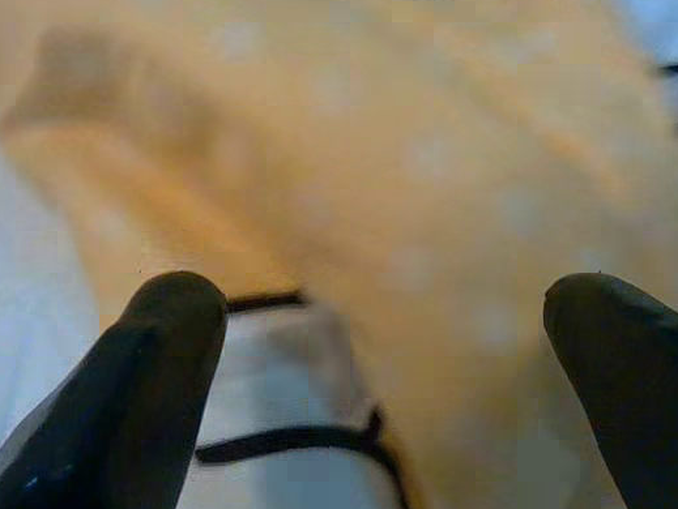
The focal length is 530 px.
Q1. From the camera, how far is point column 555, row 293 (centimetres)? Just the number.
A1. 10.4

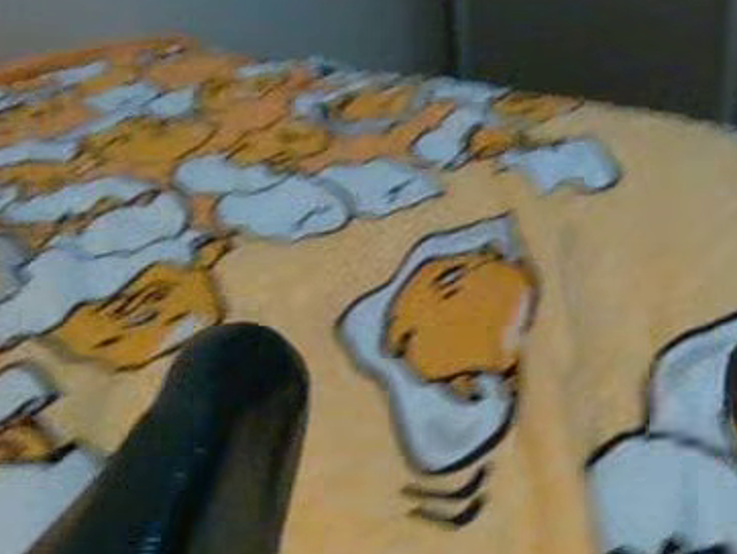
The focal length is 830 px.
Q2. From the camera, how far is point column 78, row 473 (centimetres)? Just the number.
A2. 42.6

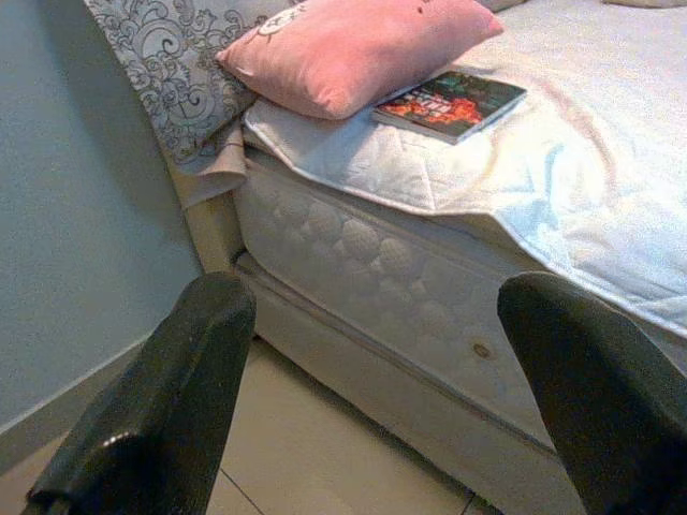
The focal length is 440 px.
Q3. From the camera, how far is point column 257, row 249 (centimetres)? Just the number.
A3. 86.2

